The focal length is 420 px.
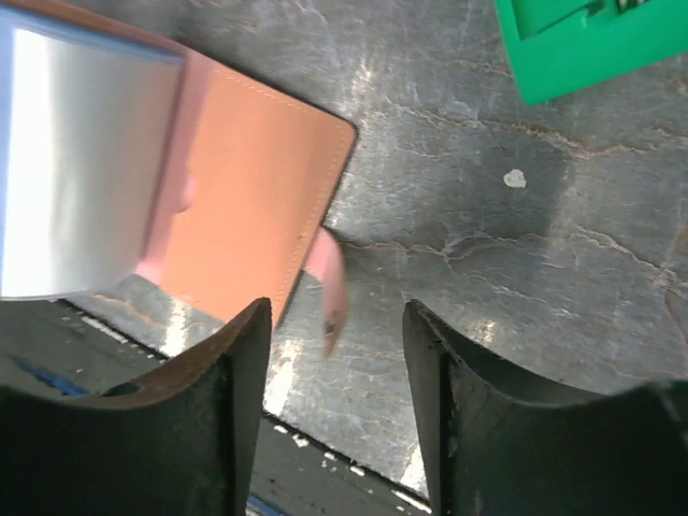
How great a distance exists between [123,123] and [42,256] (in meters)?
0.060

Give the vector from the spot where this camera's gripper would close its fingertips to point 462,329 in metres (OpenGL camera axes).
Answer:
(0.050, -0.010, -0.017)

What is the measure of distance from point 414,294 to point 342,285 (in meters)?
0.030

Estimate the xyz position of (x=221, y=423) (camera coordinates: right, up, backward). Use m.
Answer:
(-0.026, -0.035, -0.089)

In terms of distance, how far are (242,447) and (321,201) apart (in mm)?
96

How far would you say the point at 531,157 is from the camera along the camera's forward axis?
13.9cm

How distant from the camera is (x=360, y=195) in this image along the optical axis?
0.164 metres

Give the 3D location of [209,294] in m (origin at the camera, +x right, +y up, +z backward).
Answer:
(-0.061, -0.016, -0.194)

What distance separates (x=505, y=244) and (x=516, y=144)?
0.035 metres

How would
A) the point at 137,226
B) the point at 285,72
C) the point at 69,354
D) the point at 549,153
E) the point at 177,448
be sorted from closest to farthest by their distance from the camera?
the point at 177,448 → the point at 549,153 → the point at 285,72 → the point at 137,226 → the point at 69,354

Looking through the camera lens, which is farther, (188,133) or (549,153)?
(188,133)

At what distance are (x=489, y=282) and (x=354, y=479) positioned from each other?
0.125 metres

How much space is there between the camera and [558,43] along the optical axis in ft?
0.301

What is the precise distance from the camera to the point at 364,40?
146mm

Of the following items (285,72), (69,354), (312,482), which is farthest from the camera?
(69,354)

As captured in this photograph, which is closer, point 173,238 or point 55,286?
point 55,286

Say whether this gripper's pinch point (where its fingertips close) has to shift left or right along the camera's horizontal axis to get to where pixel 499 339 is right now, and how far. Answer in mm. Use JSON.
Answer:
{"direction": "right", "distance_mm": 63}

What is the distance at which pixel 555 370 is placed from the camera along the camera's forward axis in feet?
0.518

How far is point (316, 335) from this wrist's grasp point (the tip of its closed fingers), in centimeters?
4.6

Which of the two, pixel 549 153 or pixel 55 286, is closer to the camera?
pixel 549 153

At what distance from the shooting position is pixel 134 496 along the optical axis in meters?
0.058

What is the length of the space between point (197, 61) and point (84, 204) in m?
0.068

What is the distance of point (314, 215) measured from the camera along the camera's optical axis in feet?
0.560

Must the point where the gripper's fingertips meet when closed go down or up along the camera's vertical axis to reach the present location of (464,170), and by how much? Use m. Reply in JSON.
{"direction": "up", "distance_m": 0.049}

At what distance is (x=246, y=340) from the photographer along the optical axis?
11.2 centimetres

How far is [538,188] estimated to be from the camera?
0.463 ft

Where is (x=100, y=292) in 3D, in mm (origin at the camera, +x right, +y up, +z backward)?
(-135, -19, -234)
